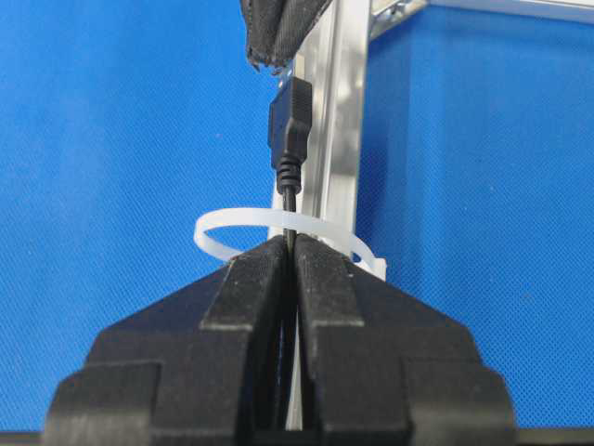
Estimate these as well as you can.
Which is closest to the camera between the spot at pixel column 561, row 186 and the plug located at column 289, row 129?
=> the plug located at column 289, row 129
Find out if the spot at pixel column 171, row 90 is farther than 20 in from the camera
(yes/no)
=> no
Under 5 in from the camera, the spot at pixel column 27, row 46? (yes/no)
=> no
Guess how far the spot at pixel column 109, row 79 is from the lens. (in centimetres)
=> 26.2 cm
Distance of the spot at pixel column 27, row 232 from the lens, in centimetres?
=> 23.4 cm
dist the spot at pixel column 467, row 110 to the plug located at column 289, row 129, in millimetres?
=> 126 mm
